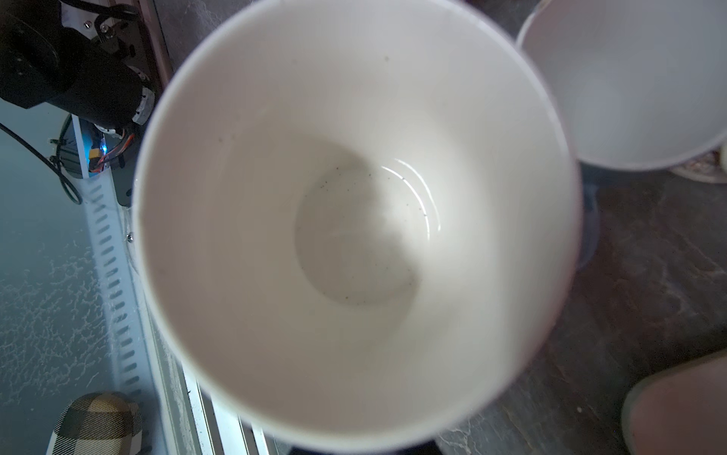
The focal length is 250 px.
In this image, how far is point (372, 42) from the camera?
0.198 ft

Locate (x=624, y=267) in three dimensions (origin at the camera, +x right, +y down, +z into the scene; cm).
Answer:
(18.9, 3.1, 18.2)

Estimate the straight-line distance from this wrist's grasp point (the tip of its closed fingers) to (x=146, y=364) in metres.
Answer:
0.25

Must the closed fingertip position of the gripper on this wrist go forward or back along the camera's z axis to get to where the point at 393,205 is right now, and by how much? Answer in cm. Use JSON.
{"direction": "forward", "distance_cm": 2.8}

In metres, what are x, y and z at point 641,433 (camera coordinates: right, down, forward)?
(0.182, 0.128, 0.164)

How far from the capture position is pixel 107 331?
244mm

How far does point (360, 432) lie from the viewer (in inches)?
2.11

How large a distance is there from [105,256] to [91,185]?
0.255 feet

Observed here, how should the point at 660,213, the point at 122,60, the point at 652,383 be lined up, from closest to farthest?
1. the point at 652,383
2. the point at 660,213
3. the point at 122,60

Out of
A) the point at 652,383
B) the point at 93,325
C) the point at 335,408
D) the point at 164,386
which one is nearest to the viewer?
the point at 335,408

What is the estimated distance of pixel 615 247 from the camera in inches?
7.25

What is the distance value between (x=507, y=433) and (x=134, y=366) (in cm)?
31.7

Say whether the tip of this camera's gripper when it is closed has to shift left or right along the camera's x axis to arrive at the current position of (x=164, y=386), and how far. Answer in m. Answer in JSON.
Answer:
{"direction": "left", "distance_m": 0.172}

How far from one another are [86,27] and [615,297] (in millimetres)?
575

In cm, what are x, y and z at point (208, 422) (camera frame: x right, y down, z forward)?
(-12.7, 15.9, 21.5)

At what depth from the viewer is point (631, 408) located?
0.16 metres

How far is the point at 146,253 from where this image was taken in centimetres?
6.0

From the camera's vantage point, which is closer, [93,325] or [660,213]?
[660,213]

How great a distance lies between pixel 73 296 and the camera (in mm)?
257

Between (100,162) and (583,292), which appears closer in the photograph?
(583,292)

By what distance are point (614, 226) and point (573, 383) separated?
109 mm

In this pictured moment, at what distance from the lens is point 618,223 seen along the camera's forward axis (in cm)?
18.6

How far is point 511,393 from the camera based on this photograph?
0.600 feet

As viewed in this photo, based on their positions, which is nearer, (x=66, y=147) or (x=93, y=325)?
(x=93, y=325)

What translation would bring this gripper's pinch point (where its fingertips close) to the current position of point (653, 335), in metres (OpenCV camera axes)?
(0.201, 0.022, 0.079)

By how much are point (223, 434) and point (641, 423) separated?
11.85 inches

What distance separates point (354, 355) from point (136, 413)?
0.25m
